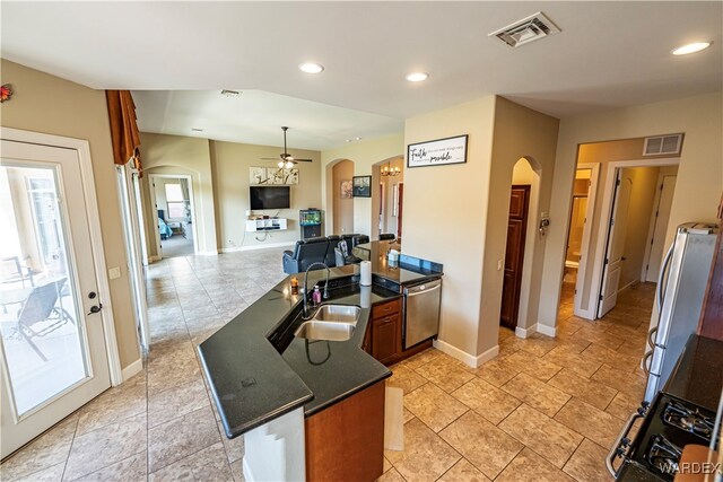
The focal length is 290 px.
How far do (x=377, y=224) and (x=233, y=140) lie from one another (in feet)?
14.8

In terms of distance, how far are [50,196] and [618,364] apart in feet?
18.6

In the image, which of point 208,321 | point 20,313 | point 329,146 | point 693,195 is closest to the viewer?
point 20,313

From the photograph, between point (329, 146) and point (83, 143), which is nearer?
point (83, 143)

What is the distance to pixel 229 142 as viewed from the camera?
8.09m

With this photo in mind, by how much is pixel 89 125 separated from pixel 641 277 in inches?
356

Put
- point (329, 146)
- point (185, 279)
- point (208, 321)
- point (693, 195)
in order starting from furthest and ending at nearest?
point (329, 146), point (185, 279), point (208, 321), point (693, 195)

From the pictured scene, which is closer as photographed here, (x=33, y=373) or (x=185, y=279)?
(x=33, y=373)

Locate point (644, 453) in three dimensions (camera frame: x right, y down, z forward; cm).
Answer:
(116, 87, 119)

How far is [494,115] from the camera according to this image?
2713 millimetres

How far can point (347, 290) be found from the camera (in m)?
3.18

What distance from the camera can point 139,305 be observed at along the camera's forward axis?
131 inches

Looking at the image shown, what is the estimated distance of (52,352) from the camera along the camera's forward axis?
7.82ft

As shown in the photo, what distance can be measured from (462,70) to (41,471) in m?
4.01

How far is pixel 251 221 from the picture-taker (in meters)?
8.67

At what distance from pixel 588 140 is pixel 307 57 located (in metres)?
3.33

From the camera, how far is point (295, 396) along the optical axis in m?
1.34

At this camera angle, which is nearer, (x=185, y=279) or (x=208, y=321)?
(x=208, y=321)

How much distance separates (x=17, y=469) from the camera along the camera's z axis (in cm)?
194

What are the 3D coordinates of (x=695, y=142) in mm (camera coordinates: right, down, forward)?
(3067, -903, 2668)

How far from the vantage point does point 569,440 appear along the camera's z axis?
7.25 ft

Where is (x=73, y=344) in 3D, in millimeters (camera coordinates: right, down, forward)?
(-2496, 902, 2521)

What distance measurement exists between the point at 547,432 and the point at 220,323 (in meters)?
3.91
